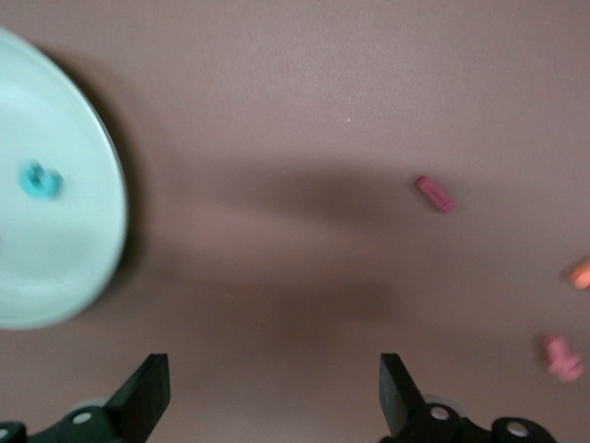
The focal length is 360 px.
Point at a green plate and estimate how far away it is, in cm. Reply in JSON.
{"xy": [62, 184], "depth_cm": 24.1}
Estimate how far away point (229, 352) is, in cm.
27.1
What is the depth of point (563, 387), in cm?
25.2
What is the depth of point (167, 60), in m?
0.221
